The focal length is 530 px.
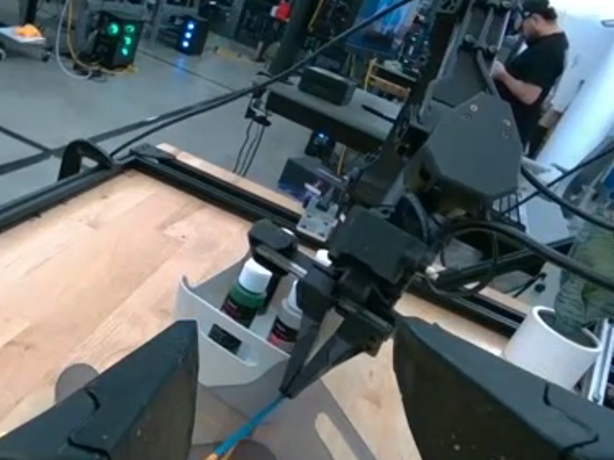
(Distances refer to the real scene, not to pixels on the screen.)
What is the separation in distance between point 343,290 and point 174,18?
17.643ft

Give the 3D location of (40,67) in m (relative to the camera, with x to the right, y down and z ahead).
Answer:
(-1.992, -1.214, 3.763)

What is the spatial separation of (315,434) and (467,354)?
0.341 meters

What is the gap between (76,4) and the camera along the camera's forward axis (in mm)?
4318

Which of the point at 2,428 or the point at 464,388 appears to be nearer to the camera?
the point at 464,388

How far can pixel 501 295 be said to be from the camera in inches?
36.80

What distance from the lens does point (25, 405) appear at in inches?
14.47

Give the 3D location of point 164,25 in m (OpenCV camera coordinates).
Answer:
(-1.421, -2.032, 5.166)

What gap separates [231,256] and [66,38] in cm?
433.4

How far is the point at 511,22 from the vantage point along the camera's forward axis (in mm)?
560

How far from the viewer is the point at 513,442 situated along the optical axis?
0.069 metres

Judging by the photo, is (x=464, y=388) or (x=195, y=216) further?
(x=195, y=216)

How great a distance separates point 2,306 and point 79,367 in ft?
0.603

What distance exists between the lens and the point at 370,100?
1356 millimetres

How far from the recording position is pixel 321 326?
388 mm

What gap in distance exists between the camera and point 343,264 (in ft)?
1.277

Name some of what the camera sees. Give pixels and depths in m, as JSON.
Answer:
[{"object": "white tray", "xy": [226, 344], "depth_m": 0.436}]

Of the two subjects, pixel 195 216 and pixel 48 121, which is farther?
pixel 48 121
